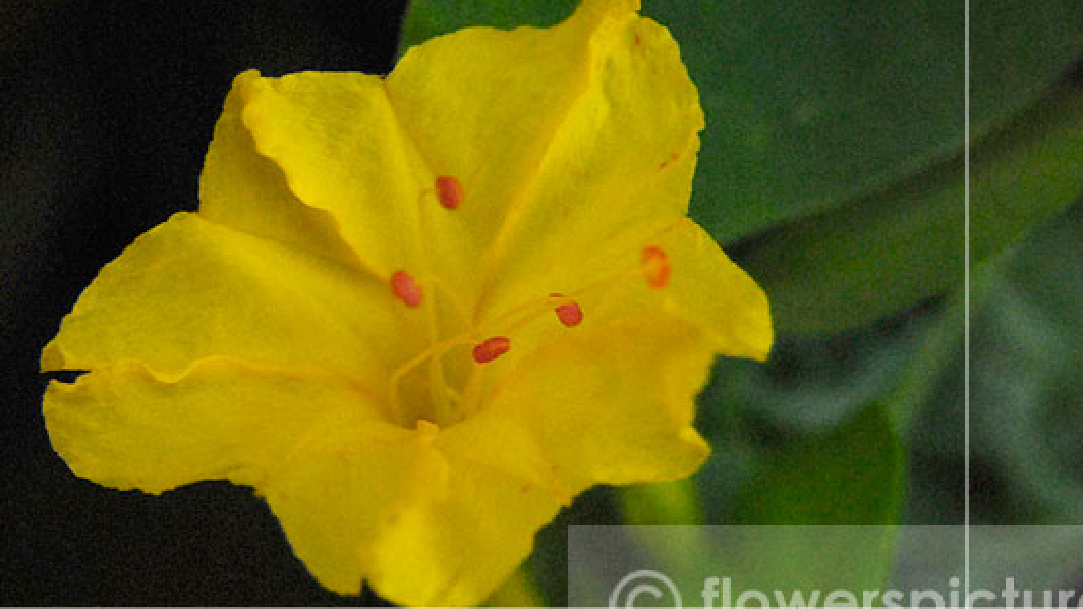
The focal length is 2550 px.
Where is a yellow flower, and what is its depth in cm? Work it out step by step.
Position in the image: (420, 306)
Edge pixels: (66, 459), (689, 190)
Apparent size = √((689 − 66)² + (459 − 190)²) = 679 px
True size ≈ 2.8 cm
Depth = focal length × true size ÷ apparent size = 2550 × 2.8 ÷ 679 = 10.5 cm
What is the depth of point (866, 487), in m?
0.12
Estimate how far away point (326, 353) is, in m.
0.11
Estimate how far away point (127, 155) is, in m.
0.12
